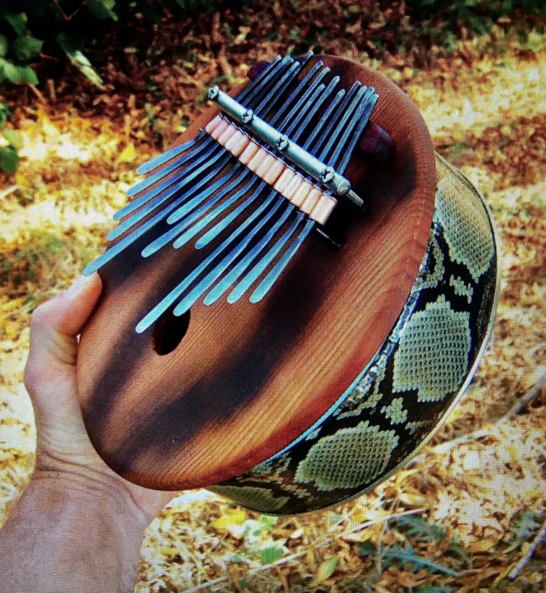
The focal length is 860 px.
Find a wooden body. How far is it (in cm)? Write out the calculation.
Pixel: (261, 341)
Edge pixels: (104, 460), (433, 169)
Apparent size = √((433 - 104)² + (460 - 169)²) = 439 px
True size ≈ 23.3 cm
Depth = focal length · true size / apparent size = 860 · 23.3 / 439 = 45.6 cm
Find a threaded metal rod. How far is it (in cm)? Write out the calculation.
Pixel: (281, 143)
Edge pixels: (208, 90), (348, 192)
Apparent size = √((348 - 208)² + (192 - 90)²) = 173 px
True size ≈ 9.3 cm
Depth = focal length · true size / apparent size = 860 · 9.3 / 173 = 46.2 cm
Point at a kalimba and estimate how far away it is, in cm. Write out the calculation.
Pixel: (287, 295)
Edge pixels: (173, 487), (404, 96)
Apparent size = √((404 - 173)² + (487 - 96)²) = 454 px
True size ≈ 24.6 cm
Depth = focal length · true size / apparent size = 860 · 24.6 / 454 = 46.6 cm
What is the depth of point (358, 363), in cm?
43.1
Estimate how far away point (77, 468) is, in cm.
55.6
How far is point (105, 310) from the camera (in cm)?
51.5
